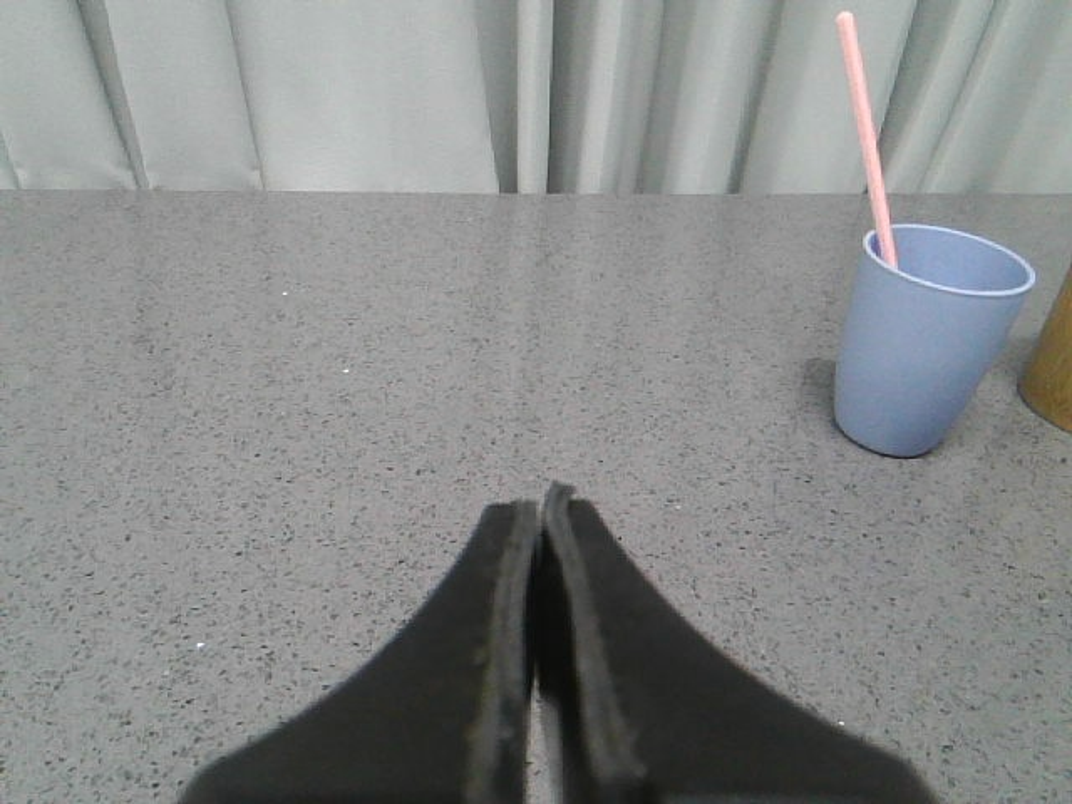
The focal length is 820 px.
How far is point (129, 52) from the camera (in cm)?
60.0
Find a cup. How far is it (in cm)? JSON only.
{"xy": [928, 319], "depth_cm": 38.0}
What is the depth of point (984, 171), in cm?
81.1
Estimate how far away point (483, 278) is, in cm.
57.9
